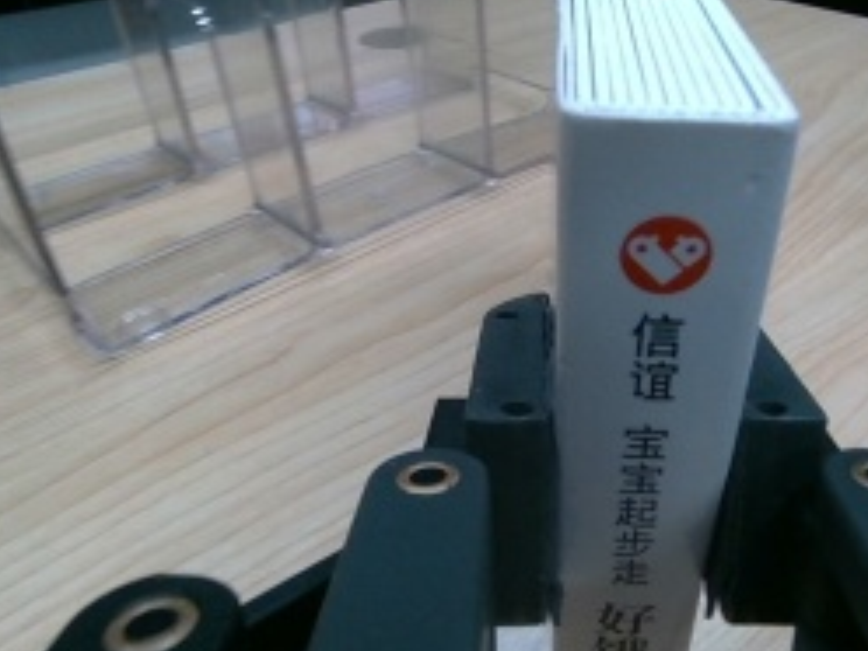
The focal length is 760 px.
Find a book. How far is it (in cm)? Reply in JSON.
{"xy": [677, 110], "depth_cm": 5.4}
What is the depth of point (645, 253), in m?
0.060
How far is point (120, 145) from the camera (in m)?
0.362
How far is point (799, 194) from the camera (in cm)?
31.2
